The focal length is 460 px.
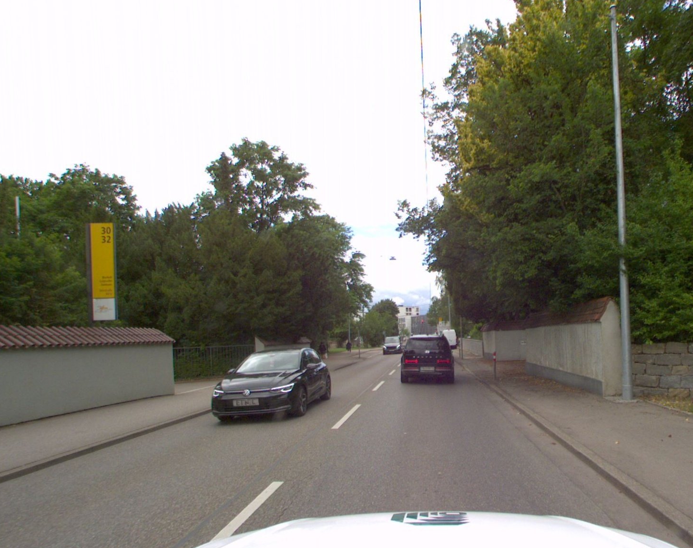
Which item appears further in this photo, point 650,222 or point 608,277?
point 608,277

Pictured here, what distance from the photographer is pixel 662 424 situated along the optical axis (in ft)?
19.9

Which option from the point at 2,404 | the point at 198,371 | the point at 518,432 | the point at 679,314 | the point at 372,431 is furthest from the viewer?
the point at 198,371

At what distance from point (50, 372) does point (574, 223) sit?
1286 centimetres

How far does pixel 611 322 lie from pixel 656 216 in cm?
241

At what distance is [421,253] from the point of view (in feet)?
57.5

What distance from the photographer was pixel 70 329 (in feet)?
41.8

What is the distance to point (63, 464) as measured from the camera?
6.99m

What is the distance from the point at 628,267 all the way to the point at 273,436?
7.70 meters

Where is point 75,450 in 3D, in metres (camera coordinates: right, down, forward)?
(-4.03, 2.69, 7.52)

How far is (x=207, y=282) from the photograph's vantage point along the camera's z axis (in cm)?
2489

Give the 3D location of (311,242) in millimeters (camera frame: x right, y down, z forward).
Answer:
(-1859, -1760, 29384)

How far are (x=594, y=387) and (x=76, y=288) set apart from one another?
550 inches

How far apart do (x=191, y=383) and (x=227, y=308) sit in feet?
12.4

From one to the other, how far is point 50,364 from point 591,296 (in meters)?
12.5

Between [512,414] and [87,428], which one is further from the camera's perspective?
[87,428]

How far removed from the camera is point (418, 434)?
7087mm

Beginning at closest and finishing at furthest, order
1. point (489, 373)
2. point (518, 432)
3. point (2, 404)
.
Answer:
point (518, 432)
point (2, 404)
point (489, 373)

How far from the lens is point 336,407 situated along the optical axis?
34.3ft

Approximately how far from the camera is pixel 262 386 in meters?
10.0

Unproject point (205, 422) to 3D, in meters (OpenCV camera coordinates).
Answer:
(-2.83, 3.07, 9.88)

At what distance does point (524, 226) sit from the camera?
38.8 ft

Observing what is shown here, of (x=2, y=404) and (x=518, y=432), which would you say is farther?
(x=2, y=404)
